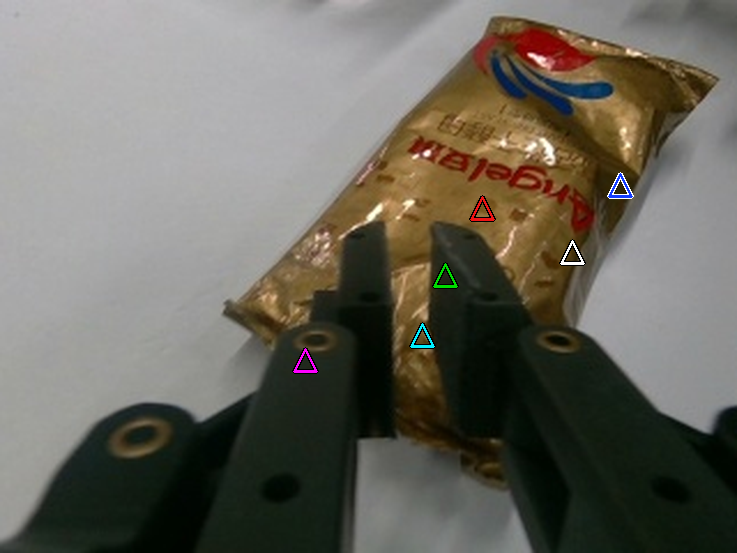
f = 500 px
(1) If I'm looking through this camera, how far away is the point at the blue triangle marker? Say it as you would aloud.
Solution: Sixteen centimetres.
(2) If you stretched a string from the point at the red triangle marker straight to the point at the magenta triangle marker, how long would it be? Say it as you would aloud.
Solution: Ten centimetres.
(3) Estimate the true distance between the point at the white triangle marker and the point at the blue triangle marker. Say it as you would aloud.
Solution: Four centimetres.
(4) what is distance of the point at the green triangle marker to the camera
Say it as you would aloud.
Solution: Ten centimetres.
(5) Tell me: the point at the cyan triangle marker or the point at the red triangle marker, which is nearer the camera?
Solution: The point at the cyan triangle marker.
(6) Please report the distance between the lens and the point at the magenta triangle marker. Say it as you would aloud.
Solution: Seven centimetres.
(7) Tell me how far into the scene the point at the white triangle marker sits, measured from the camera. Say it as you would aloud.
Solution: Fifteen centimetres.
